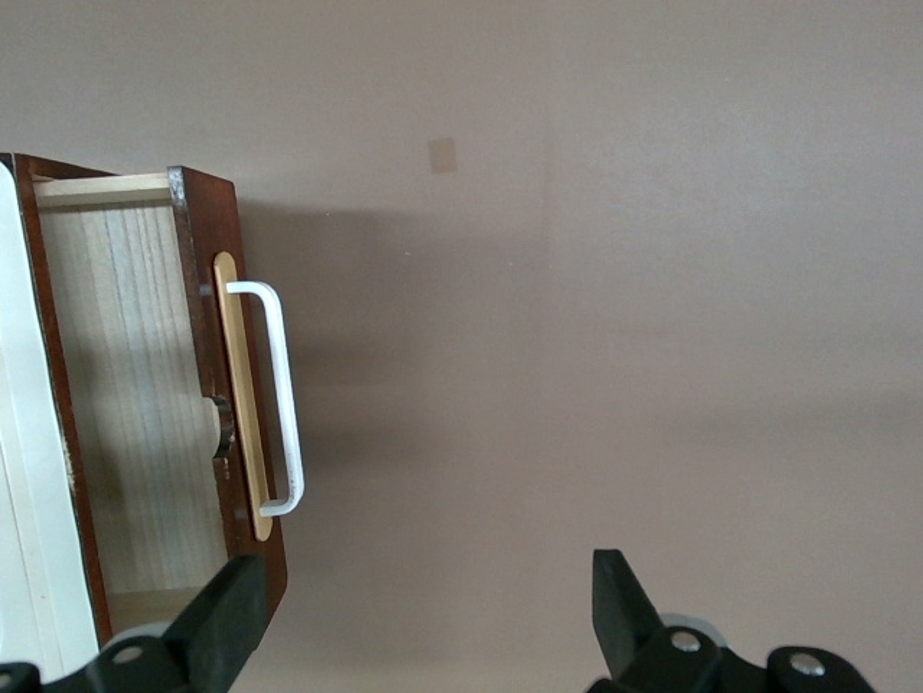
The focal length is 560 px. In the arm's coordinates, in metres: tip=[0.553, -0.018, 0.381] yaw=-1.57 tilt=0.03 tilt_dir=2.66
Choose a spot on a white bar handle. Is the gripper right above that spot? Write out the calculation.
White bar handle: at (264, 292)
Spot straight below the gripper: (455, 334)
Error right in the image ~ -0.128 m
Error up in the image ~ 0.053 m
Image right, in the arm's axes = (cos(yaw), sin(yaw)) = (cos(-1.57), sin(-1.57)) = (0.001, -1.000)
Image up, in the arm's axes = (-sin(yaw), cos(yaw)) = (1.000, 0.001)
Move = error right * image right + error up * image up = -0.128 * (0.001, -1.000) + 0.053 * (1.000, 0.001) = (0.053, 0.128) m
Goal = tip + move = (0.553, -0.018) + (0.053, 0.128) = (0.606, 0.110) m
Distance to move = sqrt(0.053**2 + 0.128**2) = 0.139 m
Lined up (within 0.02 m)? 0.139 >= 0.02, so no
